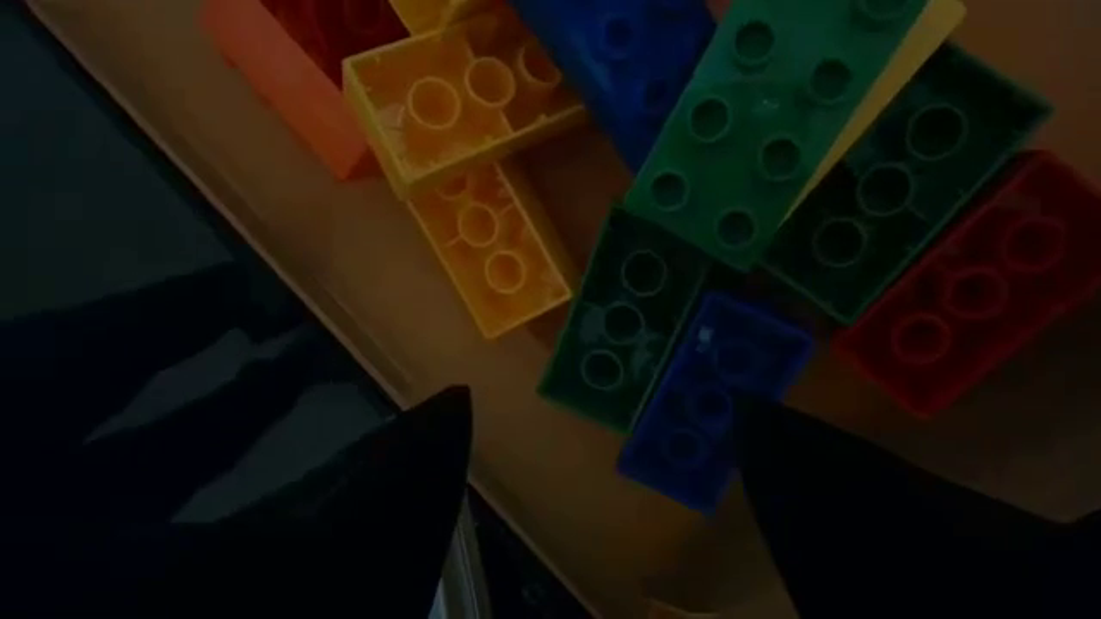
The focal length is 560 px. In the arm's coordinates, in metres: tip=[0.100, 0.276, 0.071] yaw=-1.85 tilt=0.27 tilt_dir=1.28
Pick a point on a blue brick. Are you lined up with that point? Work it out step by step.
Blue brick: at (744, 351)
Spot straight below the gripper: (644, 310)
Gap right in the image ≈ 0.027 m
Gap up in the image ≈ -0.008 m
Image right, in the arm's axes = (cos(yaw), sin(yaw)) = (cos(-1.85), sin(-1.85)) = (-0.276, -0.961)
Image up, in the arm's axes = (-sin(yaw), cos(yaw)) = (0.961, -0.276)
Move = gap right * image right + gap up * image up = 0.027 * (-0.276, -0.961) + (-0.008) * (0.961, -0.276) = (-0.015, -0.024) m
Target = tip + move = (0.100, 0.276) + (-0.015, -0.024) = (0.085, 0.252) m
Distance to move = sqrt((-0.015)^2 + (-0.024)^2) = 0.028 m
Lined up (within 0.02 m)? 0.028 >= 0.02, so no
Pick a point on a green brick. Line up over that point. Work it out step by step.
Green brick: at (960, 117)
Spot straight below the gripper: (644, 310)
Gap right in the image ≈ 0.069 m
Gap up in the image ≈ 0.053 m
Image right, in the arm's axes = (cos(yaw), sin(yaw)) = (cos(-1.85), sin(-1.85)) = (-0.276, -0.961)
Image up, in the arm's axes = (-sin(yaw), cos(yaw)) = (0.961, -0.276)
Move = gap right * image right + gap up * image up = 0.069 * (-0.276, -0.961) + 0.053 * (0.961, -0.276) = (0.032, -0.081) m
Target = tip + move = (0.100, 0.276) + (0.032, -0.081) = (0.132, 0.195) m
Distance to move = sqrt(0.032^2 + (-0.081)^2) = 0.087 m
Lined up already (within 0.02 m)? 0.087 >= 0.02, so no
